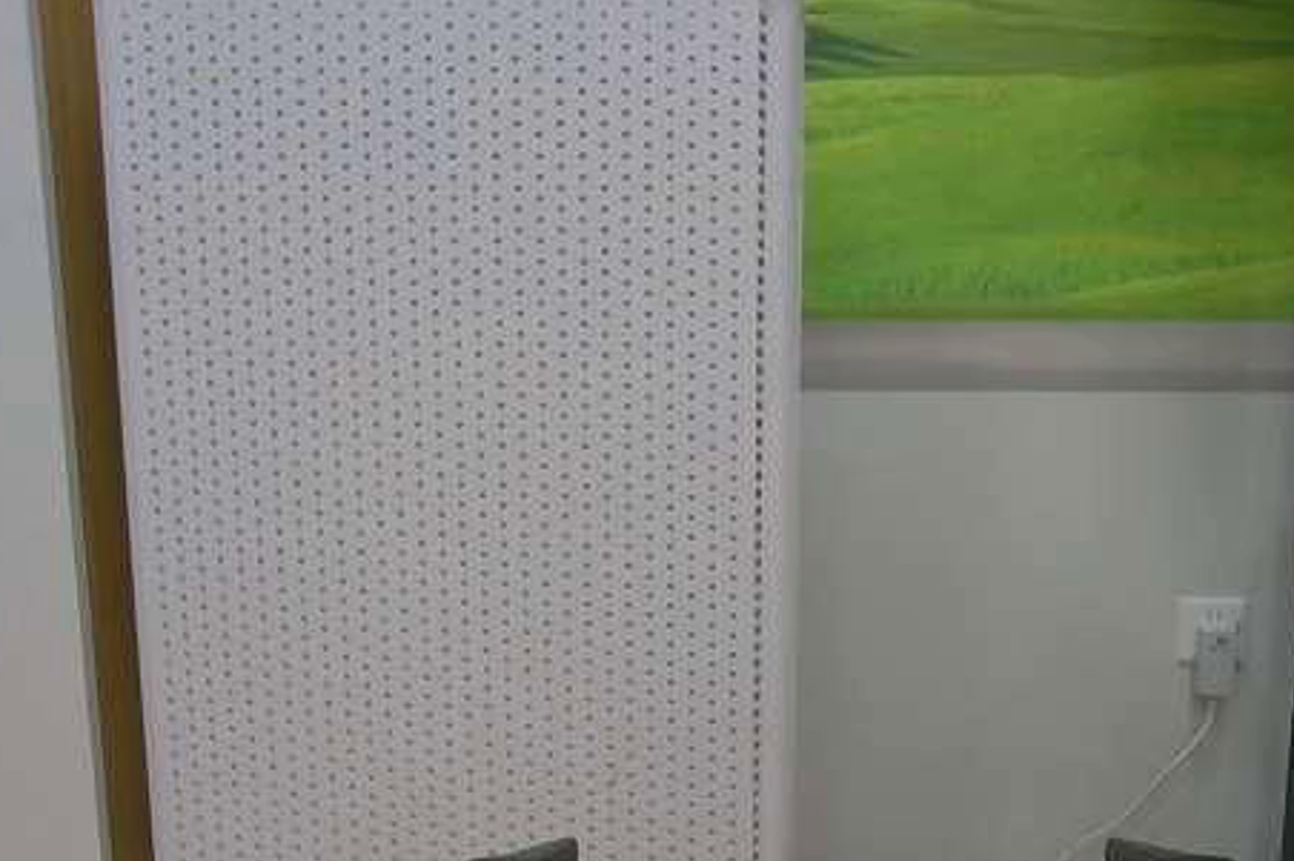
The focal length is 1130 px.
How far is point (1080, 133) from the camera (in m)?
1.332
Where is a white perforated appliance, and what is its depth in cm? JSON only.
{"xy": [453, 158], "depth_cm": 86.5}
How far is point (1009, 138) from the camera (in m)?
1.337
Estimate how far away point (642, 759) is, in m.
0.936
